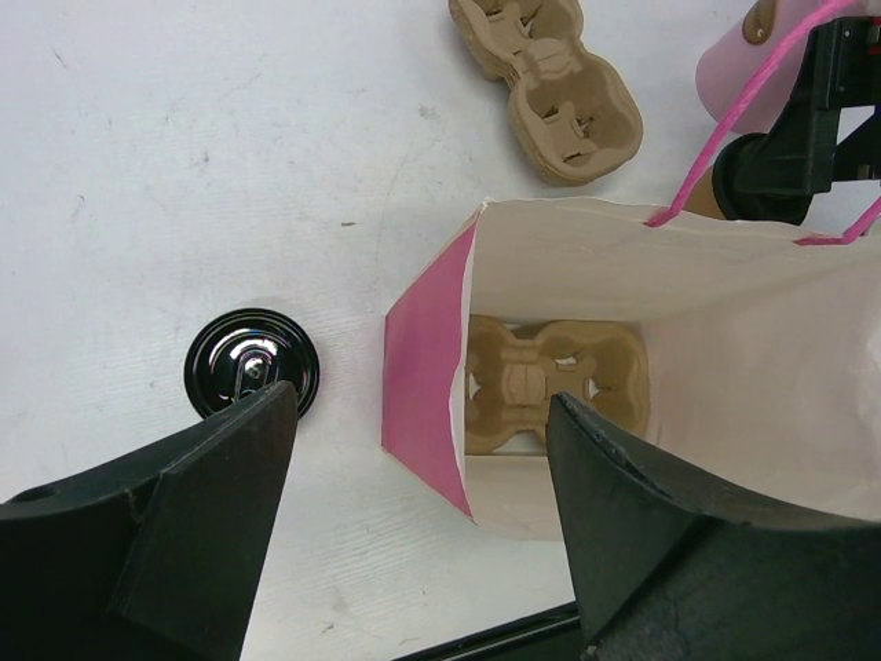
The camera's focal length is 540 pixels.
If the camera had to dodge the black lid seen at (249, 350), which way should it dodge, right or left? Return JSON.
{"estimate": "right"}
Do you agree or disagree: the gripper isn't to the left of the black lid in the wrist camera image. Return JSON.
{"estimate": "agree"}
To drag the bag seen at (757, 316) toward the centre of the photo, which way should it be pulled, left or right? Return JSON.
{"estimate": "left"}
